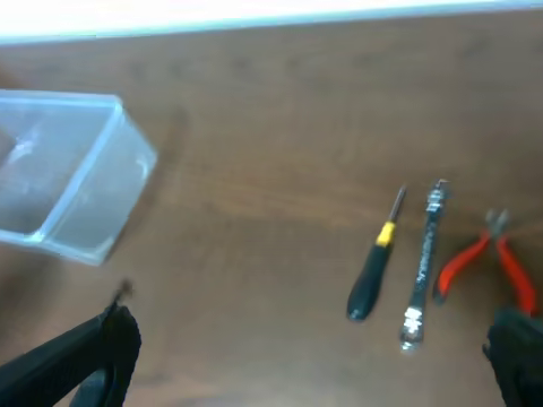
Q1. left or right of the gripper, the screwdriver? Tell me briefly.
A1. Right, that's it.

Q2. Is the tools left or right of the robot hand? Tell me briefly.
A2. For the tools, it's right.

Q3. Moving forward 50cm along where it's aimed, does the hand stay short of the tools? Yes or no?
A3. no

